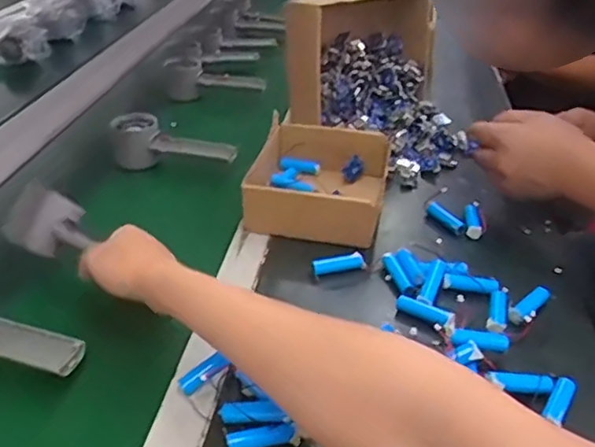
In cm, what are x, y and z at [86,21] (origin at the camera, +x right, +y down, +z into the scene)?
(-40.4, -38.8, 118.2)

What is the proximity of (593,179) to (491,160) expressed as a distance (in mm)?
98

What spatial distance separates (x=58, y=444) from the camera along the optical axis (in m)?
0.47

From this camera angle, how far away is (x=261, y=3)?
5.284 feet

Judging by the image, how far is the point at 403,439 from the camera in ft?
0.99

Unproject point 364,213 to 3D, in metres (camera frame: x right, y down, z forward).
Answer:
(0.065, -0.010, 0.604)

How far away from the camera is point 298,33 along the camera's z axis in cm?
78.3

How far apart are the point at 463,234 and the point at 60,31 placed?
849 millimetres

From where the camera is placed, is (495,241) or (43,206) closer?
(43,206)

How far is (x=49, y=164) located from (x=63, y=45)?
1.174 ft

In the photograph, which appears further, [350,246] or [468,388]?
[350,246]

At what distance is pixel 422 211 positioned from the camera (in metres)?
0.67

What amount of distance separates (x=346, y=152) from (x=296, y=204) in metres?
0.13

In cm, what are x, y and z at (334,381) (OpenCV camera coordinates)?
(2.0, 8.4, 32.6)

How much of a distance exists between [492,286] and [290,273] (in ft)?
0.62

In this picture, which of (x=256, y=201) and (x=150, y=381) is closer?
(x=150, y=381)

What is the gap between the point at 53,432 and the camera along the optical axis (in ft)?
1.54

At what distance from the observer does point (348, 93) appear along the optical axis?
0.84 metres

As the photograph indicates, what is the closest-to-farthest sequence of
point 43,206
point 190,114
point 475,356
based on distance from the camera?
point 475,356
point 43,206
point 190,114

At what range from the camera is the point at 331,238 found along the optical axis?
62.7 cm

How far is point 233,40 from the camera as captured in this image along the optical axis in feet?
3.62

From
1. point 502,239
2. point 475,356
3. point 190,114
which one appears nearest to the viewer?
point 475,356

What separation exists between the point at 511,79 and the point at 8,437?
4.543 feet
